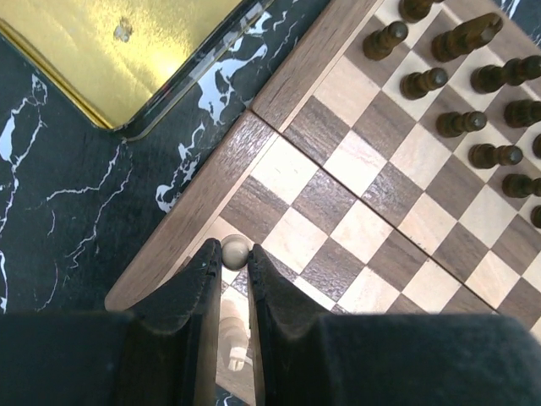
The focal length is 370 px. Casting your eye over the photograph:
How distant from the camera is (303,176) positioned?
0.213 m

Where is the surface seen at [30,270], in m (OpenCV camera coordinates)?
(-0.150, 0.042, 0.214)

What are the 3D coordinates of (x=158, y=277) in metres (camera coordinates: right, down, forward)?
(-0.064, 0.043, 0.204)

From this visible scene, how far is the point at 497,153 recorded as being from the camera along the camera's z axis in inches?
8.47

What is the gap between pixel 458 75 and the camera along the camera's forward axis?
0.738ft

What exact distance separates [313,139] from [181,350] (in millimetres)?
177

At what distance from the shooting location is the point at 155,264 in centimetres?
20.3

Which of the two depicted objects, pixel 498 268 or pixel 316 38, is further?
pixel 498 268

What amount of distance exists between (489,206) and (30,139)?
0.931 ft

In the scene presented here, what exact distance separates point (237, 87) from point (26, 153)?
13.4 cm

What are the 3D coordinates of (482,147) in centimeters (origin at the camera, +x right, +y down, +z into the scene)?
(12.5, -3.3, 22.7)

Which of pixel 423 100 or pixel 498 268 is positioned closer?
pixel 423 100

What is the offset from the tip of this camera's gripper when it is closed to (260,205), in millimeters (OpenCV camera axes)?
(9, -18, 62)

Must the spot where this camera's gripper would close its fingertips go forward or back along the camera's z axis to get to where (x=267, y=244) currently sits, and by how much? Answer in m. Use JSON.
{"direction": "forward", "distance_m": 0.065}

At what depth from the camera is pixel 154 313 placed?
7.4cm

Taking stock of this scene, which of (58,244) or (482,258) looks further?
(482,258)

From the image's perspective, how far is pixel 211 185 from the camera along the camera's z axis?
204 millimetres

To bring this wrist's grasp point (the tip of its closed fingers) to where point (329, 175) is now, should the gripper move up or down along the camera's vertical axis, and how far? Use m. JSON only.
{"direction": "up", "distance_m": 0.035}

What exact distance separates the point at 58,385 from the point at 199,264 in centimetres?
8.4

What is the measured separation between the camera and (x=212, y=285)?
0.097 meters

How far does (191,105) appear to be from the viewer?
222 mm

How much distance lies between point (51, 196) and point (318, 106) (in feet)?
0.551

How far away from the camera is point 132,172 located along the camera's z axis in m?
0.220

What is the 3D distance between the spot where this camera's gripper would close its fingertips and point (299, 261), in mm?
78

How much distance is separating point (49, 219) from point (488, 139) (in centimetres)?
27.3
